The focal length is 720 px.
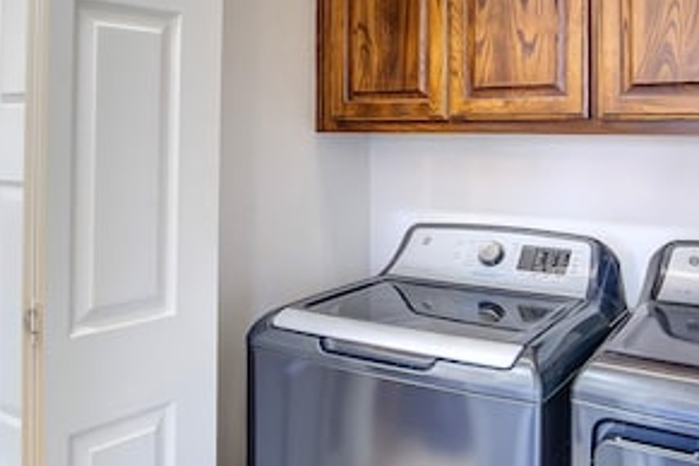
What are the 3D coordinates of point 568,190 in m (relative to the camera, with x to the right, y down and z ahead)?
(0.62, -0.12, 1.99)

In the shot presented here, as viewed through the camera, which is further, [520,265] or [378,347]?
[520,265]

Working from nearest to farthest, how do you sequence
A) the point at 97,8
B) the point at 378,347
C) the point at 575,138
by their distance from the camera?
1. the point at 97,8
2. the point at 378,347
3. the point at 575,138

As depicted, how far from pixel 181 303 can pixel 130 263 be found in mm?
154

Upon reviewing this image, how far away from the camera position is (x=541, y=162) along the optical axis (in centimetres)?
202

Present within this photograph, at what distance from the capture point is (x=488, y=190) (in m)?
2.13

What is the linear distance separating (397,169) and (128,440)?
114cm

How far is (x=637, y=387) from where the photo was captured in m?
1.29

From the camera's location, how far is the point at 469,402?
146 centimetres

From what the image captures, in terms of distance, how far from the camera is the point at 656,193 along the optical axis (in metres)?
1.85

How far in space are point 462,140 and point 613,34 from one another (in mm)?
681

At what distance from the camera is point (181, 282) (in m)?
1.53

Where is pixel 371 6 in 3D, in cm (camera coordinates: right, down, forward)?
(6, -62, 192)

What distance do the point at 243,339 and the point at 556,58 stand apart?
3.50 feet

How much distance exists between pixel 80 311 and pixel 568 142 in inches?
50.8

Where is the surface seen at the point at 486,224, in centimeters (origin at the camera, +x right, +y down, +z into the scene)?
(41, -3, 211)

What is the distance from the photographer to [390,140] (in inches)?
90.1

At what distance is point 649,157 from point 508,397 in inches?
32.5

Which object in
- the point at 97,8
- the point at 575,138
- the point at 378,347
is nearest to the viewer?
the point at 97,8

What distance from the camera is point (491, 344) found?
146cm

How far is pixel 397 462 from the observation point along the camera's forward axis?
158 cm

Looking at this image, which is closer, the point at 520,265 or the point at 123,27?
the point at 123,27

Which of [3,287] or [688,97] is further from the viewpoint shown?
[3,287]
